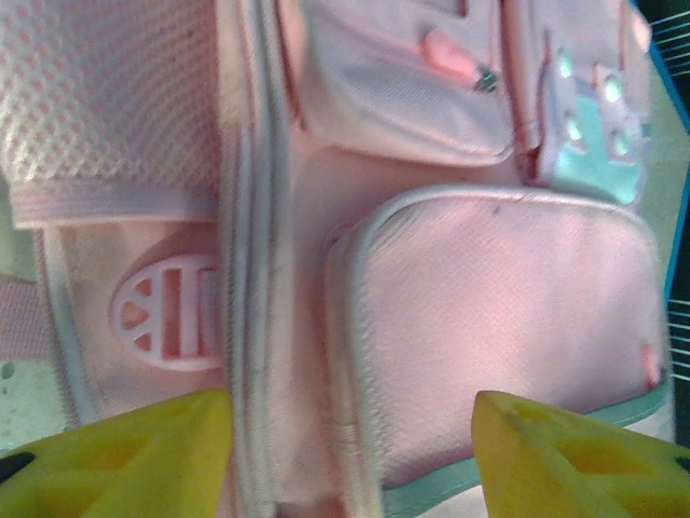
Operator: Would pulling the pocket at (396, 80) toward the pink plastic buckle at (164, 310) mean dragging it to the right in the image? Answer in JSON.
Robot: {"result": "no"}
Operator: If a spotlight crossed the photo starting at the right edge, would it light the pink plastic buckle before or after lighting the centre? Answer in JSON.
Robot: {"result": "after"}
